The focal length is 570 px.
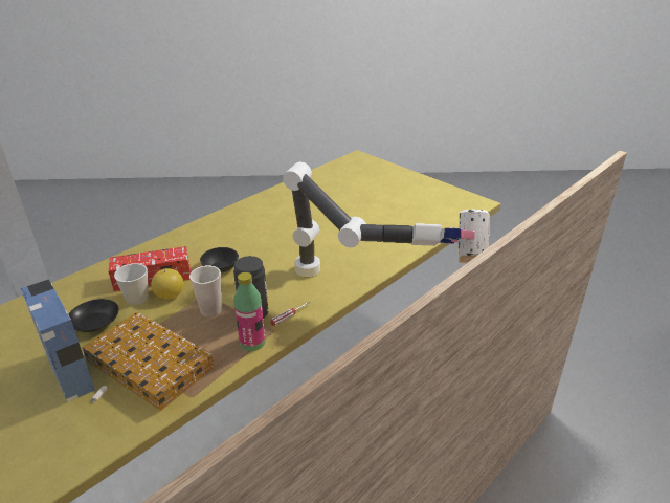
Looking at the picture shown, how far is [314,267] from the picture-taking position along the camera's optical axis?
1.543 meters

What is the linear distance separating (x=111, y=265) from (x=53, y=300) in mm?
338

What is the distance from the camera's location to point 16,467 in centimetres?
106.0

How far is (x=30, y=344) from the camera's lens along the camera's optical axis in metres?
1.342

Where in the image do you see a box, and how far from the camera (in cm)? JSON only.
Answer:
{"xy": [59, 340], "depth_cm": 111.5}

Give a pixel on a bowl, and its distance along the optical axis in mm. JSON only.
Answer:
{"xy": [93, 314], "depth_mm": 1424}

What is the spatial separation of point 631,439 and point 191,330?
5.315 feet

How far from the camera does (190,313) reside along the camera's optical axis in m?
1.429

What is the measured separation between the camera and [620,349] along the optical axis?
7.900 feet

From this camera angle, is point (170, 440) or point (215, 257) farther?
point (170, 440)

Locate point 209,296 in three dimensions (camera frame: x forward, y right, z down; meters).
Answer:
(1.375, -0.303, 0.108)

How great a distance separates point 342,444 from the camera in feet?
3.234

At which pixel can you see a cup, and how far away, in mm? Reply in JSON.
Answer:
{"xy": [207, 290], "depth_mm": 1363}

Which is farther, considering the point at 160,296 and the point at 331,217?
the point at 160,296

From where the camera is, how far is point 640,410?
2.134m

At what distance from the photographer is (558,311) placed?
5.482 feet

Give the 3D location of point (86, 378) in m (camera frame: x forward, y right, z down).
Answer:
(1.193, -0.522, 0.267)

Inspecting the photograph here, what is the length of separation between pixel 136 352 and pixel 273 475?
53.7cm

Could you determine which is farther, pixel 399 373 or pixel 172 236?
pixel 172 236

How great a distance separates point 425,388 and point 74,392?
730mm
